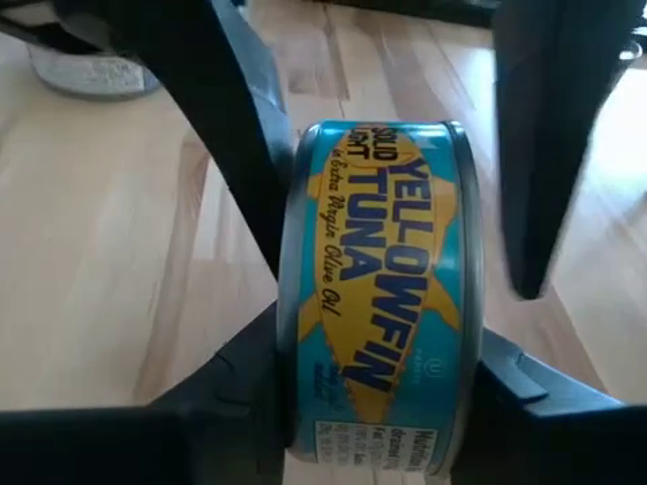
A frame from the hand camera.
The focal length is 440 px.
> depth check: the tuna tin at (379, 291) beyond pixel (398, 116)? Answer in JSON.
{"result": false}
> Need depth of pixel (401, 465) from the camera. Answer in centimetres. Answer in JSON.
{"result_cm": 8.4}
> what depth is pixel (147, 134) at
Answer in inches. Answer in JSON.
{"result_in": 9.6}
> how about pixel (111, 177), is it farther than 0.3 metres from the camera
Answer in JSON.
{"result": false}
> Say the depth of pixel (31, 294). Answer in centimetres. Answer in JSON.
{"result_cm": 16.6}
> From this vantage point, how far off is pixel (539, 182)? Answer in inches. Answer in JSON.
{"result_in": 3.3}
